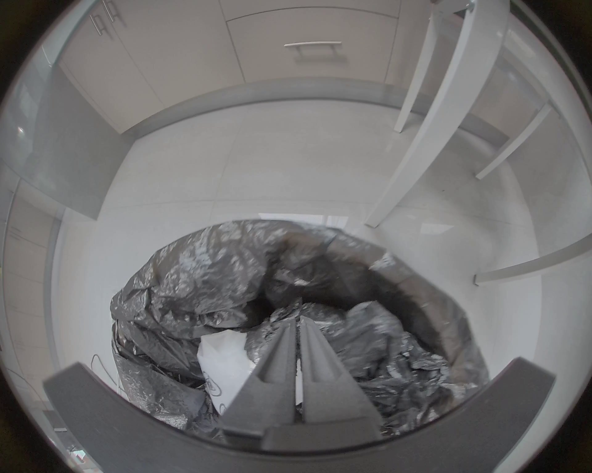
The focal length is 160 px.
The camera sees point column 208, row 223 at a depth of 368 millimetres.
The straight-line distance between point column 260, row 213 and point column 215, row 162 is 247 millimetres.
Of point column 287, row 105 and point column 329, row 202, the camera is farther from point column 287, row 105.
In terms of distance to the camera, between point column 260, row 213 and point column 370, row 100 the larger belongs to point column 370, row 100.
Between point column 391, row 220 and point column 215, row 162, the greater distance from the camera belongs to point column 215, row 162.
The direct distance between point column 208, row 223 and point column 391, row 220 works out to 436 millimetres.
